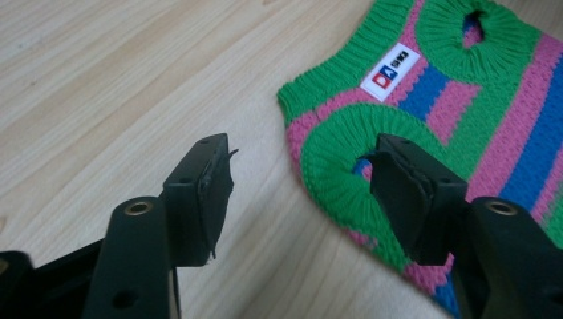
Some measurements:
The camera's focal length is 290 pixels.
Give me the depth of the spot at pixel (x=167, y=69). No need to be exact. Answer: Depth: 6 in.
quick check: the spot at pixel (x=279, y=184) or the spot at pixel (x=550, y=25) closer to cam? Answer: The spot at pixel (x=279, y=184) is closer to the camera.
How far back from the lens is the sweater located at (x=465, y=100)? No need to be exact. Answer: 6 in.
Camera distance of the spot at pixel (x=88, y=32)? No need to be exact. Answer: Maybe 7 in.
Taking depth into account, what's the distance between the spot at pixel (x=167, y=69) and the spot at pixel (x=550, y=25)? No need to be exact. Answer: Approximately 9 in.
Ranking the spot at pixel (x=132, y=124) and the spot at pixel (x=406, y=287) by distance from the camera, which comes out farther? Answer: The spot at pixel (x=132, y=124) lies farther out.
